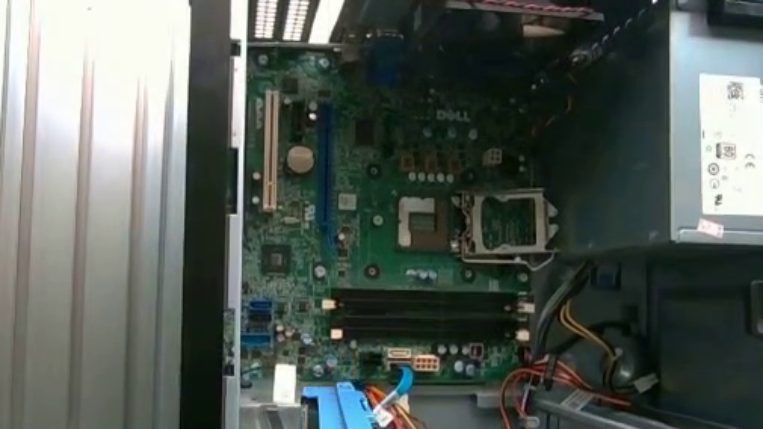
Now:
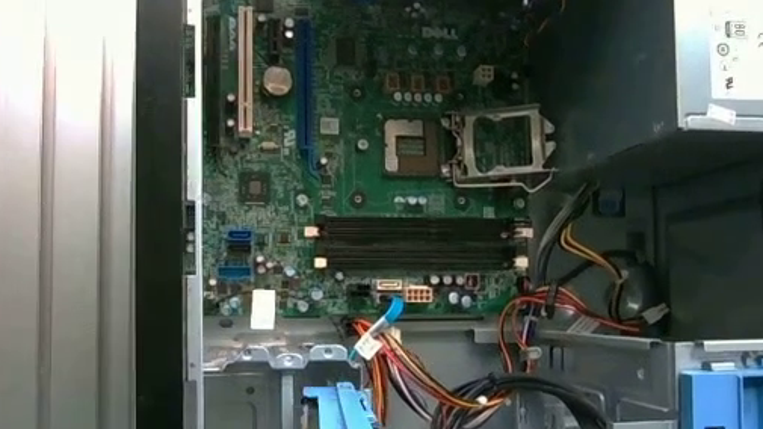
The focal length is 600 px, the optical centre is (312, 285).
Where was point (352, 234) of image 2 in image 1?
[366, 305]
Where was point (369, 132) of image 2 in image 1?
[384, 208]
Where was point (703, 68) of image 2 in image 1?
[694, 186]
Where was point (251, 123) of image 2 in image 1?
[275, 199]
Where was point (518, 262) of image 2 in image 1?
[520, 335]
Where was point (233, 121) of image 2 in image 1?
[258, 198]
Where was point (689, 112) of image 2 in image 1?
[681, 226]
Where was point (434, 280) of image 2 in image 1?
[441, 349]
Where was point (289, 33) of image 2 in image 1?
[312, 115]
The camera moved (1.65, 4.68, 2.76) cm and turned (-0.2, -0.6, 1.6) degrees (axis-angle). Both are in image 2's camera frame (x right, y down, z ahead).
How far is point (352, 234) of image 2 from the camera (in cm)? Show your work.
In image 1: (366, 305)
Lens distortion: small
Without the rotation = (366, 305) rotated by (0.2, 0.6, -1.6) degrees = (373, 301)
Shift in y = 301 - 234 = 67 px
Pixels from centre = 301 - 285 = 16 px
Depth = (focal length × move down - pixels from centre × move ahead) / shift = (600 × 4.68 - 16 × 2.76) / 67 = (2808 - 44.16) / 67 = 2763.84 / 67 = 41.3 cm
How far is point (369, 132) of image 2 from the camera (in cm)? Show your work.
In image 1: (384, 208)
Lens distortion: small
Without the rotation = (384, 208) rotated by (0.2, 0.6, -1.6) degrees = (388, 204)
Shift in y = 204 - 132 = 72 px
Pixels from centre = 204 - 285 = -81 px
Depth = (focal length × move down - pixels from centre × move ahead) / shift = (600 × 4.68 - (-81) × 2.76) / 72 = (2808 - (-223.56)) / 72 = 3031.56 / 72 = 42.1 cm
